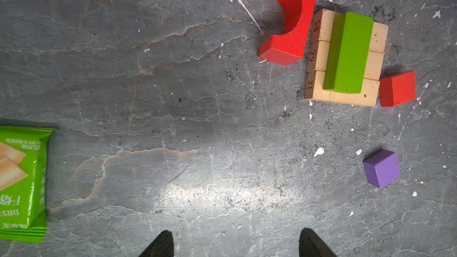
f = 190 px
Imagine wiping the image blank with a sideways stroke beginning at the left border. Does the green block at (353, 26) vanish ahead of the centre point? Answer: no
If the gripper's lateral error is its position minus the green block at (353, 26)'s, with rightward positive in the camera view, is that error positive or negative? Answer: negative
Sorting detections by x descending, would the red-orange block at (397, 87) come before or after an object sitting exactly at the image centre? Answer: before
